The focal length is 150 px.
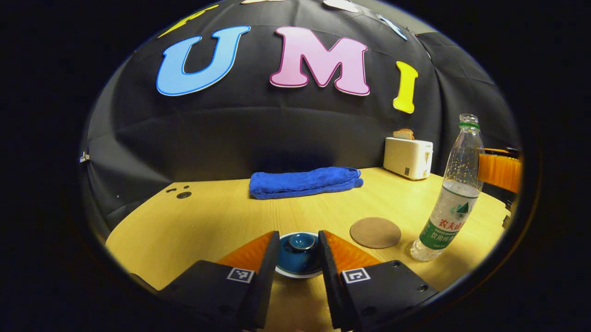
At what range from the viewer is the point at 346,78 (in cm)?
39.2

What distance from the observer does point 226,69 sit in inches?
11.59

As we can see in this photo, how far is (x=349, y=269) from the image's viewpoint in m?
0.070

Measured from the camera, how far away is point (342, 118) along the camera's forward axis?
46.5 cm

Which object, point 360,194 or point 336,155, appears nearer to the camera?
point 360,194

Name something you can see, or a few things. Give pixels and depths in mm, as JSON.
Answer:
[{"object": "wooden table", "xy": [207, 217], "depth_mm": 272}, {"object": "teacup lid", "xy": [299, 253], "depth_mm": 120}]

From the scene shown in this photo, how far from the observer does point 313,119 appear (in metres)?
0.447

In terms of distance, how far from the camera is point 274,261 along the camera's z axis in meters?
0.097

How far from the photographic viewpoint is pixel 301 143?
48.4 centimetres

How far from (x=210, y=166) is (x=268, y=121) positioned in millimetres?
271

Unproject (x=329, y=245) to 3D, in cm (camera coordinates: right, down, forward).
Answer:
(2.6, 7.2, 10.9)

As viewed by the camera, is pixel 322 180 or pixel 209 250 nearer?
pixel 209 250

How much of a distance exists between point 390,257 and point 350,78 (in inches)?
21.79

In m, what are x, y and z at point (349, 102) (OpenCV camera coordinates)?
(0.170, -0.258, 0.439)

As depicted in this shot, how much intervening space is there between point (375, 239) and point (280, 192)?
272 millimetres

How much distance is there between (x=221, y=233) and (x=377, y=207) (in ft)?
1.092

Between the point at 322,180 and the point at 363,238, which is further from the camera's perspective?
the point at 322,180

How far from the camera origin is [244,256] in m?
0.086
